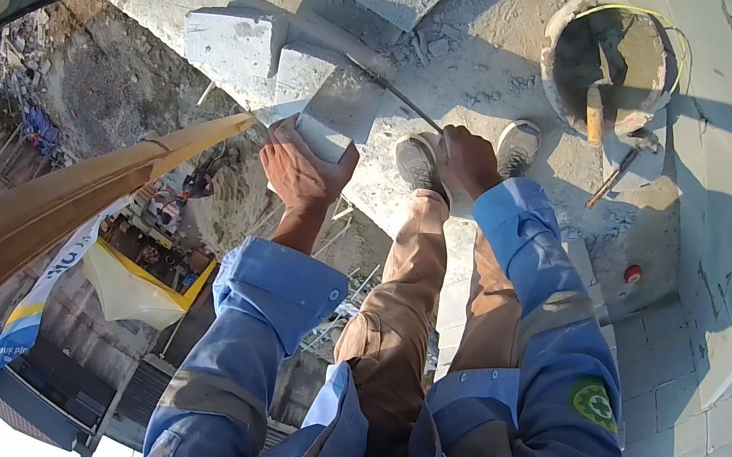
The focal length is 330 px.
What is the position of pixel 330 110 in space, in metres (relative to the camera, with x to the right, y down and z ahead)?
(-0.042, -0.150, 0.393)

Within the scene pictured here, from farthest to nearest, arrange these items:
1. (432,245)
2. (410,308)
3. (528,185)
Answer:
(432,245) > (410,308) > (528,185)

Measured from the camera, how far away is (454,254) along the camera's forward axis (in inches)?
43.15

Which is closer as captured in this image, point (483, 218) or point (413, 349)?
point (483, 218)

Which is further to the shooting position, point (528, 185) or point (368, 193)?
point (368, 193)

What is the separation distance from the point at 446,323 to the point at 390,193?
19.62 inches

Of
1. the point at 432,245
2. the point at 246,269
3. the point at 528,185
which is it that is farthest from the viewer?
the point at 432,245

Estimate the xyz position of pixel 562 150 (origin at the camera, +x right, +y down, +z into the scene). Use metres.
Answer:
(0.538, -0.203, 0.740)

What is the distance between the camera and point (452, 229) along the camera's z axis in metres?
1.031

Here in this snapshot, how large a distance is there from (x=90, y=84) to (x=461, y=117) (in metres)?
6.454

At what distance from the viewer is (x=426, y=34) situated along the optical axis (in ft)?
2.036

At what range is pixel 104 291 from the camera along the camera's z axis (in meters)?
4.452

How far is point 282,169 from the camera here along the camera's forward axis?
41.3 cm

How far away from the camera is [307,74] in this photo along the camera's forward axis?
1.769ft

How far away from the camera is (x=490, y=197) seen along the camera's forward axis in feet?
1.492

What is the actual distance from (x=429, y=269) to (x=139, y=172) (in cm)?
61.9

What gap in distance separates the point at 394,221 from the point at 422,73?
50.0 cm

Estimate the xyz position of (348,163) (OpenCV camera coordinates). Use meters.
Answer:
(-0.023, -0.088, 0.432)

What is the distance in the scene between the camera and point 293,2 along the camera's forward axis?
0.609 meters

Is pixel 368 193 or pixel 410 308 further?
pixel 368 193

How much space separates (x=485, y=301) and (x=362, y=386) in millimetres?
282

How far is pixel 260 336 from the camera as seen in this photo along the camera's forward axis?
11.95 inches

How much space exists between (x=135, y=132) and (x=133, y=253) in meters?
3.706
